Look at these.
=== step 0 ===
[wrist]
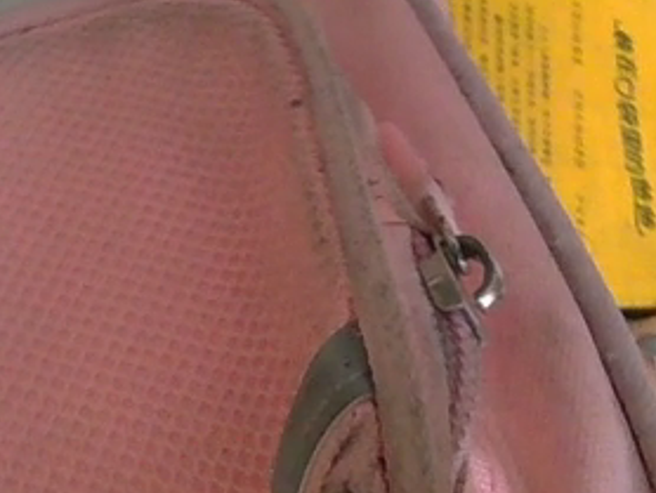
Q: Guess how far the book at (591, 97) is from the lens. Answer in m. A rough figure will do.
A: 0.37 m
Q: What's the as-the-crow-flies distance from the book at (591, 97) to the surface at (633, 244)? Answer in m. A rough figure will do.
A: 0.06 m
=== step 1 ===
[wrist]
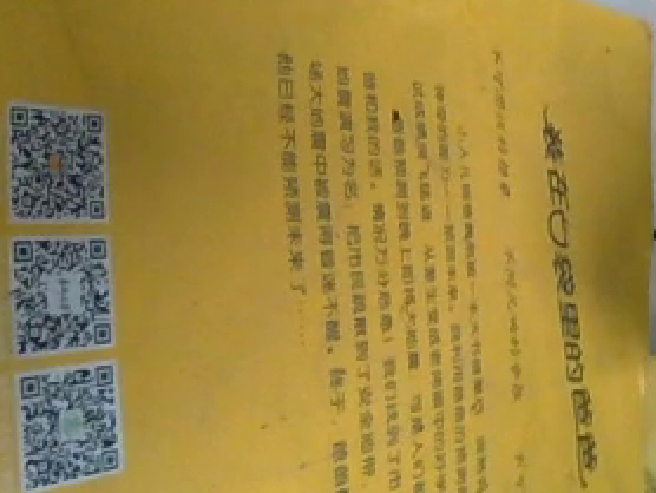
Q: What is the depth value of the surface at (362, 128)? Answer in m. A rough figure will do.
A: 0.15 m
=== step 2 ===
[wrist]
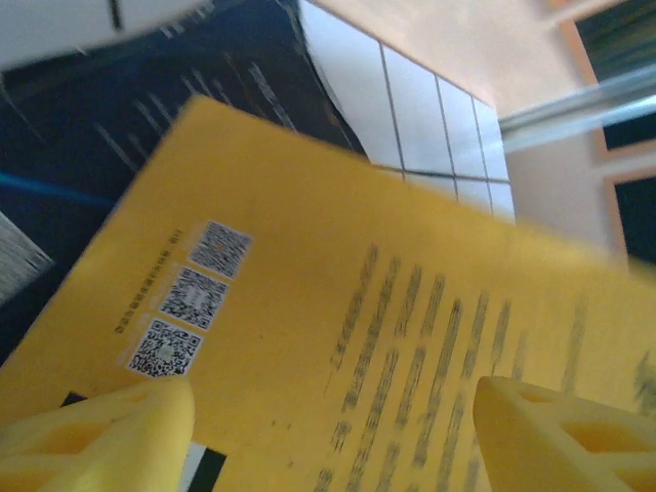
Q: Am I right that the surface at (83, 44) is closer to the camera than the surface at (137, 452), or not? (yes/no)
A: No
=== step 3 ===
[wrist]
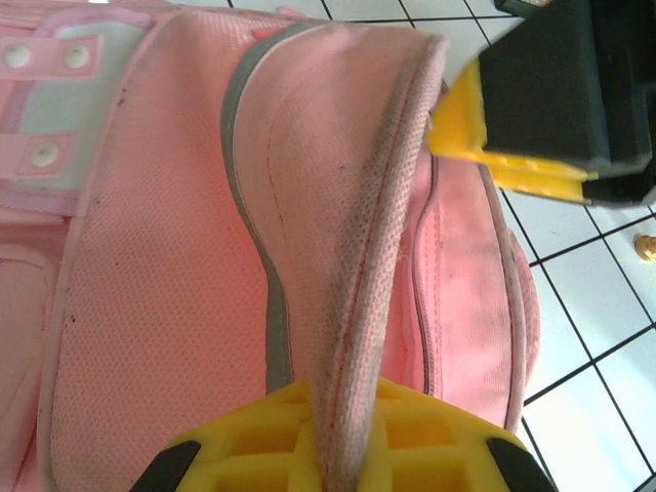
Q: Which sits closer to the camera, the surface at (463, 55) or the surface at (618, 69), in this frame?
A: The surface at (618, 69)
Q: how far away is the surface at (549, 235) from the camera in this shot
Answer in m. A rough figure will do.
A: 0.40 m
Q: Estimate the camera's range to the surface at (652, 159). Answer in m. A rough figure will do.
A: 0.14 m
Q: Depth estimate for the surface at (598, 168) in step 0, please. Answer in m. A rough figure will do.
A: 0.37 m
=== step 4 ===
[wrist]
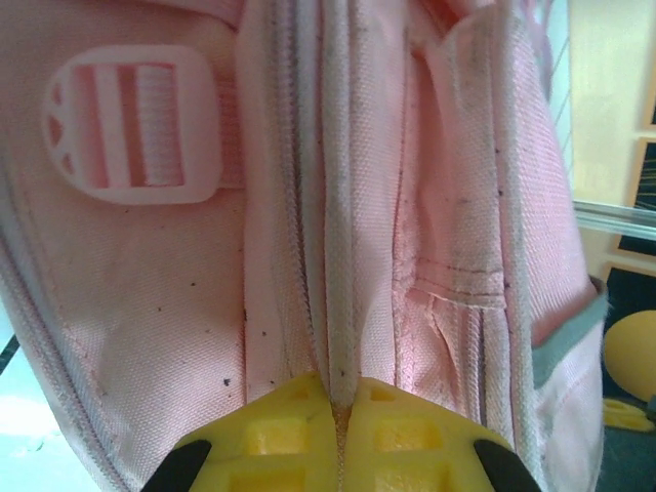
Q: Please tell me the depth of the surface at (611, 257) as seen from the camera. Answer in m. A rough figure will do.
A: 0.84 m
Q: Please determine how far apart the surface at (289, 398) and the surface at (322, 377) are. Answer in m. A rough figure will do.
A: 0.01 m
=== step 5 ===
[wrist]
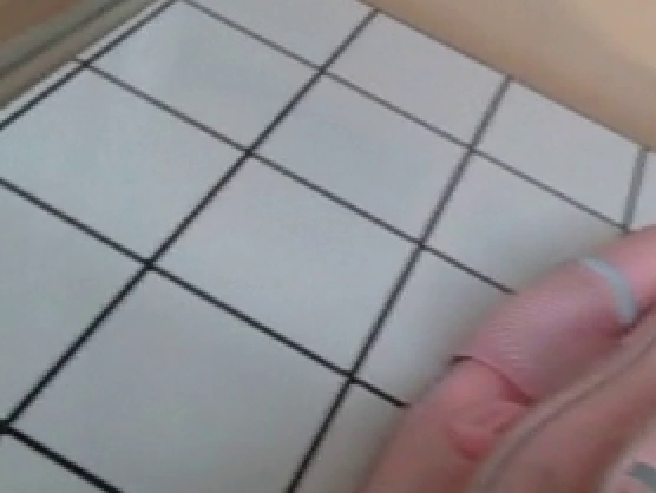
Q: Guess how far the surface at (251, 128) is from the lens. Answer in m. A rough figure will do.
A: 0.49 m
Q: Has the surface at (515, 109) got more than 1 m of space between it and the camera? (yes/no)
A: No
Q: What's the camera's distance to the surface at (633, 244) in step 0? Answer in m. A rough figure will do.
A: 0.38 m
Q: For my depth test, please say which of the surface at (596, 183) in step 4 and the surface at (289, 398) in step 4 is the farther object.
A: The surface at (596, 183) in step 4
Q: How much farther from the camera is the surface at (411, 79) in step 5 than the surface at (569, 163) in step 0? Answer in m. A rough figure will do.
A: 0.21 m
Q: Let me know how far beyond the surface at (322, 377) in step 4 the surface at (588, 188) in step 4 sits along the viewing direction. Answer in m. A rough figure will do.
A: 0.75 m
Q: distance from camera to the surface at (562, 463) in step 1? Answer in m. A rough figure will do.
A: 0.21 m
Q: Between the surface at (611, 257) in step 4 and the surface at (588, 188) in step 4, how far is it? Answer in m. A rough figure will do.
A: 0.15 m
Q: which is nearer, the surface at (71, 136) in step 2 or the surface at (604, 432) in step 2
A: The surface at (604, 432) in step 2
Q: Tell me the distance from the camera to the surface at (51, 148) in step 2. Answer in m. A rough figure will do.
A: 0.11 m
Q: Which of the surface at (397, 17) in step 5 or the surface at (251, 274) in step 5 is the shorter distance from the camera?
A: The surface at (251, 274) in step 5
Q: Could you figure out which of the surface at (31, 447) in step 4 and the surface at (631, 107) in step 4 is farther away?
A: The surface at (631, 107) in step 4
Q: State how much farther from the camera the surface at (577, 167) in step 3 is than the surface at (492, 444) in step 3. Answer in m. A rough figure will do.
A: 0.07 m
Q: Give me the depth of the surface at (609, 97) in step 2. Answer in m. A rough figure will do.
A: 0.50 m
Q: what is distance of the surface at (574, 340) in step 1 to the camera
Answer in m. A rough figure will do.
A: 0.21 m
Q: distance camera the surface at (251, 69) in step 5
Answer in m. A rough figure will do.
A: 0.53 m
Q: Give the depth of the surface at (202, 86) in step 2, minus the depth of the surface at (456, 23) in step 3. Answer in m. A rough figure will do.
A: -0.33 m
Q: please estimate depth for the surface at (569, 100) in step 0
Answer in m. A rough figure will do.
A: 0.36 m
